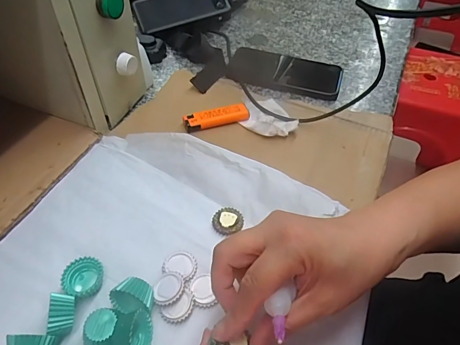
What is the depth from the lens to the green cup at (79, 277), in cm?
30.7
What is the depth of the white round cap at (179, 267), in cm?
31.8
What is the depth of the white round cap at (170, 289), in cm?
30.0
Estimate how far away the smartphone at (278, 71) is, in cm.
54.2
